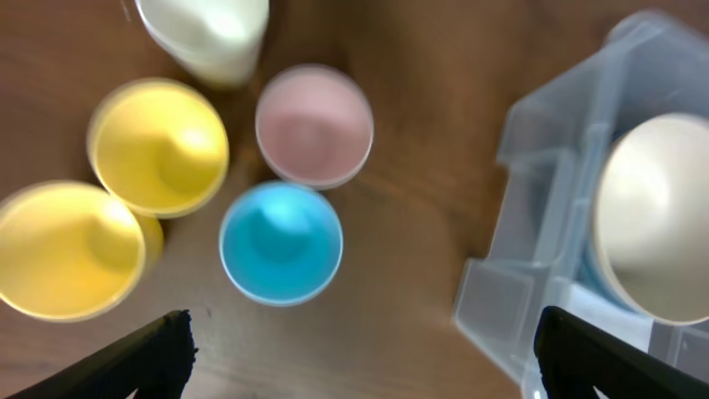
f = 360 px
- To start with the leftmost of the two items in the image, which should the arm pick up, the yellow cup at (x=80, y=247) or the blue cup at (x=281, y=228)?
Options: the yellow cup | the blue cup
- the yellow cup
- If the pink cup at (x=314, y=111) were pushed toward the right edge of the photo, would it get horizontally farther from the yellow cup at (x=80, y=247)?
Options: yes | no
- yes
- Printing this photo line by line beginning at the top, would the pink cup at (x=314, y=111) start printing earlier than the yellow cup at (x=80, y=247)?
Options: no | yes
- yes
